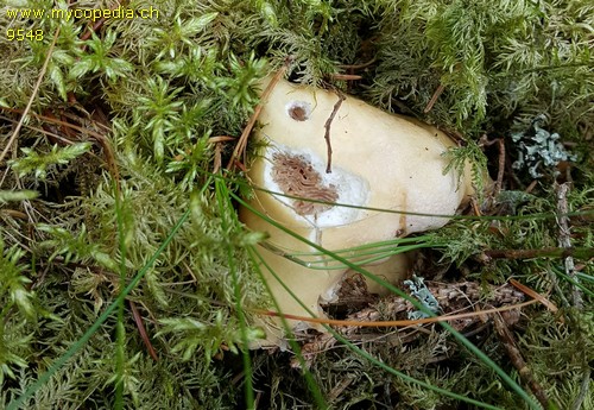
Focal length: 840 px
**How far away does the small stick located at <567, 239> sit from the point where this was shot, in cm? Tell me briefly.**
Roughly 28.0 centimetres.

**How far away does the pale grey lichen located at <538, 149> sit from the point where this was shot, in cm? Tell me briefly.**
Roughly 30.4 centimetres.

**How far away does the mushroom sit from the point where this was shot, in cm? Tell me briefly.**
Roughly 27.4 centimetres.

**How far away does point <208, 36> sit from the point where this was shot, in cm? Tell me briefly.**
Roughly 27.9 centimetres.

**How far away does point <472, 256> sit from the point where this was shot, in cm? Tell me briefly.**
Roughly 28.6 centimetres.

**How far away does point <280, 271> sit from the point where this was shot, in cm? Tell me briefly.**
Roughly 27.2 centimetres.

